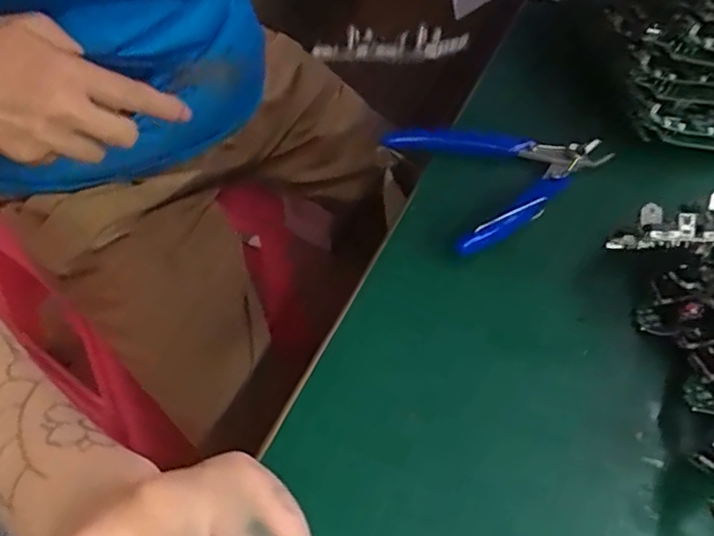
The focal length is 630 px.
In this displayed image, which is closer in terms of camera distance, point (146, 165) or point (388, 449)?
point (388, 449)

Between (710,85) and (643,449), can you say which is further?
(710,85)

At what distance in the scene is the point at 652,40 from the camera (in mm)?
364

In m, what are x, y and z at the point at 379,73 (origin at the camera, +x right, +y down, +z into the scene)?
(0.028, -0.247, 0.806)

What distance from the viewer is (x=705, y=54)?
13.82 inches

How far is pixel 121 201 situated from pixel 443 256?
368mm

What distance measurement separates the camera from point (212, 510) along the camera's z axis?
0.183m

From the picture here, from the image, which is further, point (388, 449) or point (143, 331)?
point (143, 331)

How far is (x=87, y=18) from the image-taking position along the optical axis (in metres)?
0.436

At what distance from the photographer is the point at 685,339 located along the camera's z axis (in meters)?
0.275

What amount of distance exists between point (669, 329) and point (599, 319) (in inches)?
1.17

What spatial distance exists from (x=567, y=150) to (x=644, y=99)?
6.0cm

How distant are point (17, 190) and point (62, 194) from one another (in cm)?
4.7

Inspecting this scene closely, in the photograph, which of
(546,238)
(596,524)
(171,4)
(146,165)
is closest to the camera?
(596,524)

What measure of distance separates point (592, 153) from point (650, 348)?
0.452 ft

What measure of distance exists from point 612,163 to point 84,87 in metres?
0.326

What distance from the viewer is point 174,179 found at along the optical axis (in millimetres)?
585

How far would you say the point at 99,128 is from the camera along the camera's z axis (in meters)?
0.416

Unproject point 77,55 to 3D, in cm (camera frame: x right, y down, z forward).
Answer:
(-17.9, -13.5, 40.6)

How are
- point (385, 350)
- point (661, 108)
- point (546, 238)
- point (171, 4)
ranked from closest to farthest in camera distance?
1. point (385, 350)
2. point (546, 238)
3. point (661, 108)
4. point (171, 4)

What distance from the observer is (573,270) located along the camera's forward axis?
319 millimetres

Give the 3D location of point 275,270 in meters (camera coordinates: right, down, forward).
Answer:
(-0.111, 0.004, 0.853)

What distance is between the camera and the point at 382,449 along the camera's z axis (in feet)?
0.826
